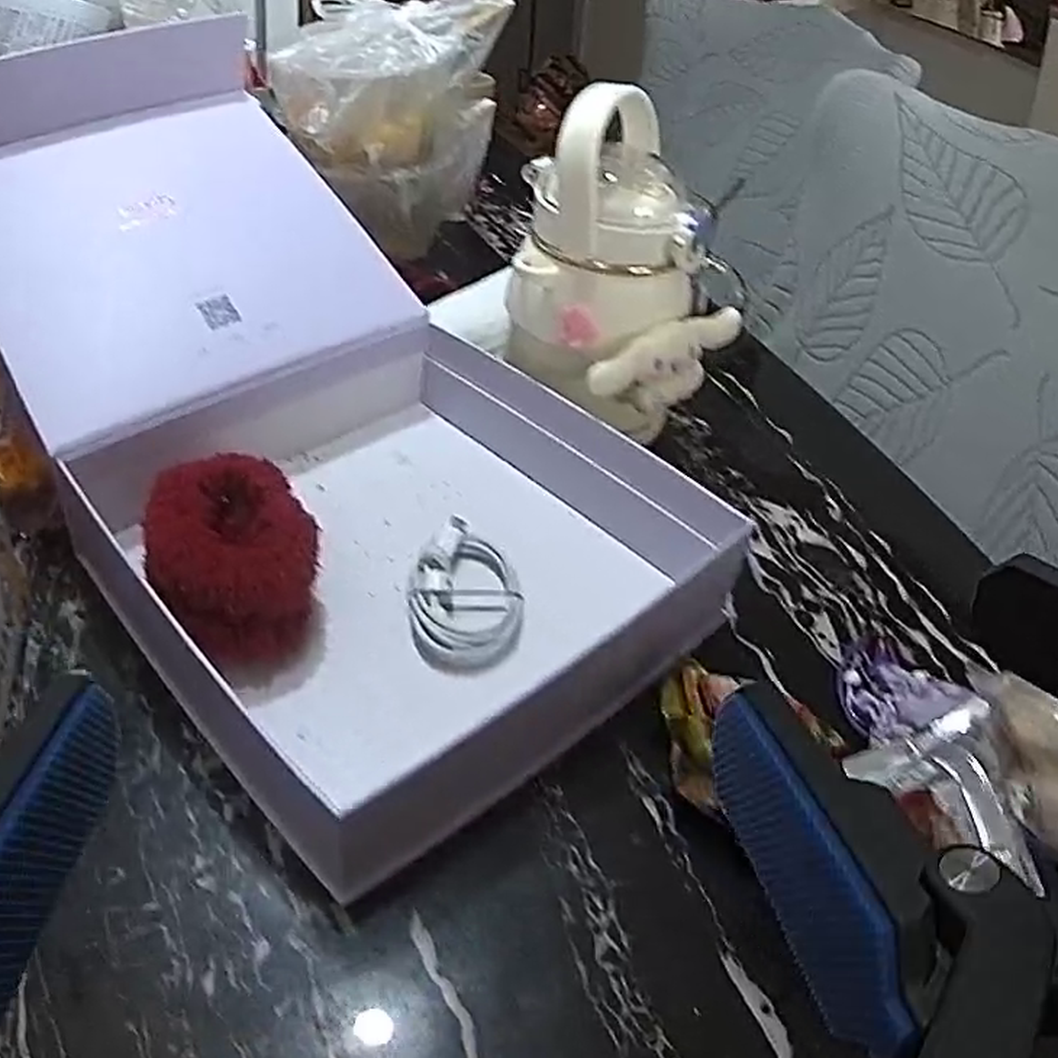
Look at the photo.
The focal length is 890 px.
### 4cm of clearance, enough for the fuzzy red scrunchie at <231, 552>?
No.

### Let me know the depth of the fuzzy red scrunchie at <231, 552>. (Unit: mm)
345mm.

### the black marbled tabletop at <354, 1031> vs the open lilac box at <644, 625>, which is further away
The open lilac box.

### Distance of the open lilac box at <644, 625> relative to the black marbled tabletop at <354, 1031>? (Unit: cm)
18.1cm.

